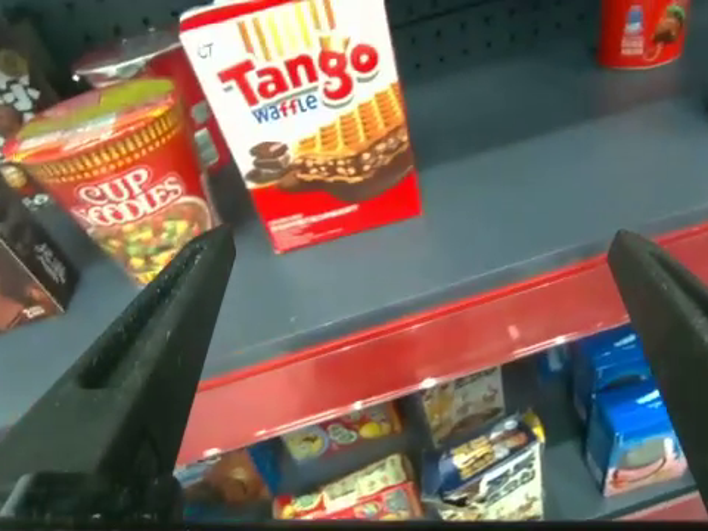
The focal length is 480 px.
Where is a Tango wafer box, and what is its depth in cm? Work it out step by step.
Position in the image: (317, 120)
Opposite edges: (223, 133), (400, 86)
Span in the image = sqrt((400 - 223)^2 + (133 - 86)^2) = 183 px
Physical span: about 9.8 cm
Depth = focal length * physical span / span in the image = 480 * 9.8 / 183 = 25.7 cm
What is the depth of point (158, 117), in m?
0.244
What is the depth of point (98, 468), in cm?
6.6
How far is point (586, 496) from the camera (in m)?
0.565
